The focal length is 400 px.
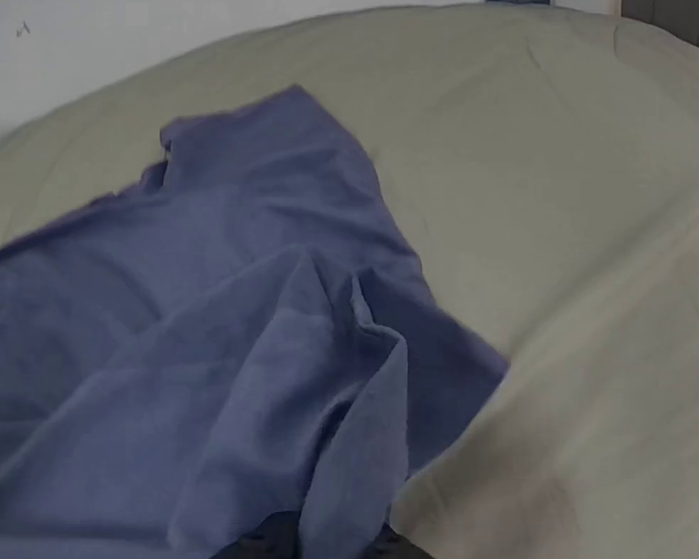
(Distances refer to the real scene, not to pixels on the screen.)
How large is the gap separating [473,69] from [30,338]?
51.7 centimetres

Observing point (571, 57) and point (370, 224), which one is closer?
point (370, 224)

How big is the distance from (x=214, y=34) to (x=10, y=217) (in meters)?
0.73

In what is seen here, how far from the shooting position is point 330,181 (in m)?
0.29

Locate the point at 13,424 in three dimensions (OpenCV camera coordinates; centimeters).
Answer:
(-20.5, 8.0, 17.6)

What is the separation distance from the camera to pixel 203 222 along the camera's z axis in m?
0.28

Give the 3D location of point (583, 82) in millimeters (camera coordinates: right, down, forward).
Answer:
(272, -241, 395)

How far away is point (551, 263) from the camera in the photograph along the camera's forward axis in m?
0.22

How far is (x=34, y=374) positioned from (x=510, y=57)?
1.980 ft

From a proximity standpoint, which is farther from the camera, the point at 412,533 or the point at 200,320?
the point at 200,320

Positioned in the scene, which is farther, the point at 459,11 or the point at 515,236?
the point at 459,11

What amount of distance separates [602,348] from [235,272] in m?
0.21

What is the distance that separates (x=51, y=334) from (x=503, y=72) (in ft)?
1.69

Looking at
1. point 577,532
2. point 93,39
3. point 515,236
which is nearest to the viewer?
point 577,532

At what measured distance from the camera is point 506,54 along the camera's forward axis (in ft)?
1.53

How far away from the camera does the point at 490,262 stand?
22.9 cm

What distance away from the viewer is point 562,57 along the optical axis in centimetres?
45.8

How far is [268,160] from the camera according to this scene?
31.5cm

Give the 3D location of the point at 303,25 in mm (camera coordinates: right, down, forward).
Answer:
(-89, -545, 758)

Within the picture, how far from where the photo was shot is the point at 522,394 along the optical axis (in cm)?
17.2

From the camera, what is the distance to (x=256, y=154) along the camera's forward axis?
326mm

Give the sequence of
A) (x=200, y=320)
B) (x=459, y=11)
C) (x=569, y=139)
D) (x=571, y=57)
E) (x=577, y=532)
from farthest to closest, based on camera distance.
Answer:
(x=459, y=11), (x=571, y=57), (x=569, y=139), (x=200, y=320), (x=577, y=532)

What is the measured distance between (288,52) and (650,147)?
529mm
